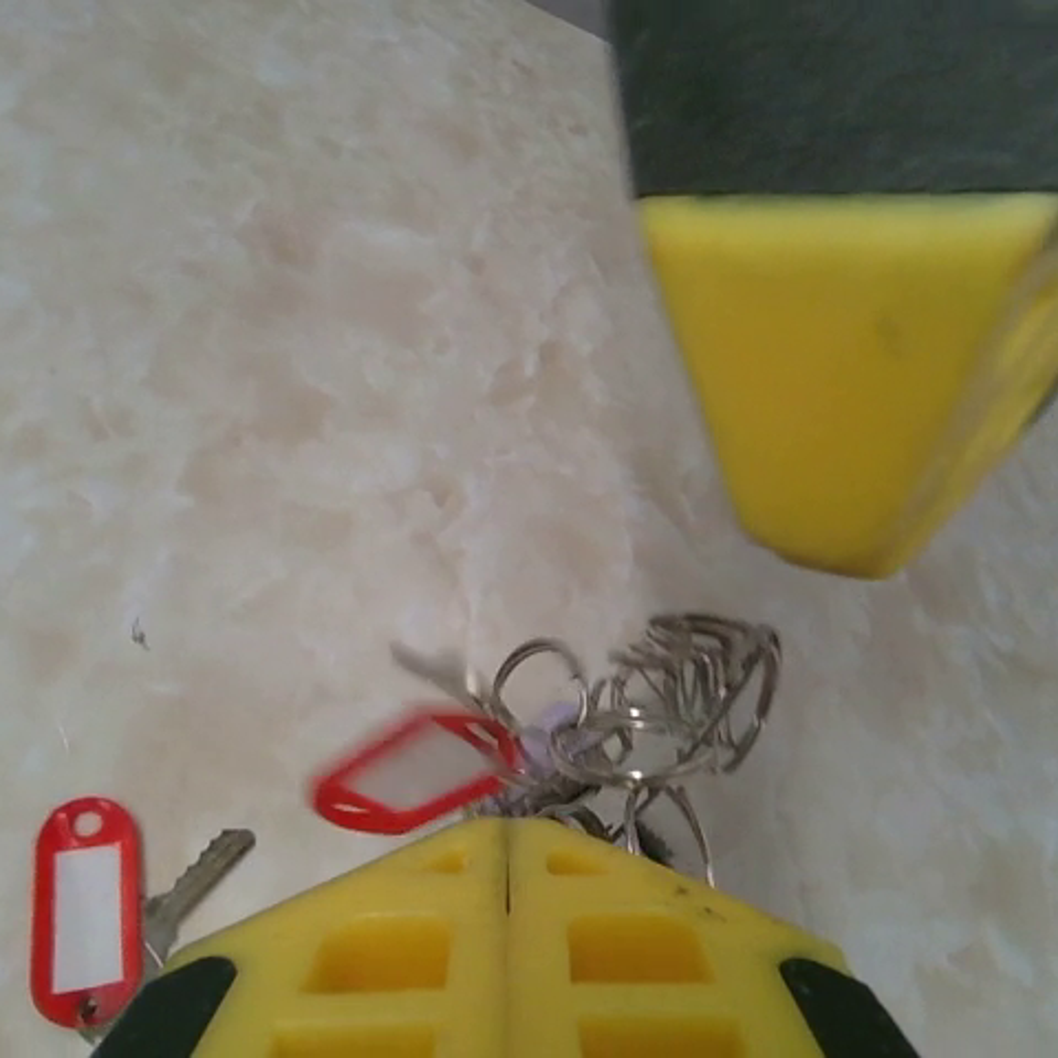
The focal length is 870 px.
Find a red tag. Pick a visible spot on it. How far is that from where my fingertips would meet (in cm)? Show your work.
Where the fingertips would meet: at (513, 865), depth ≈ 9.3 cm
Red tag: at (89, 957), depth ≈ 19.1 cm
Forward = object depth − fingertip depth = 19.1 − 9.3 = 9.8 cm
Right of the fingertips ≈ -9.4 cm
Down from the fingertips ≈ 5.8 cm
Straight-line distance = √(forward² + right² + down²) = √(9.8² + (-9.4)² + 5.8²) = 14.8 cm
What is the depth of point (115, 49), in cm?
33.8
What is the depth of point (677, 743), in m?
0.290
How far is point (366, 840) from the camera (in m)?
0.231
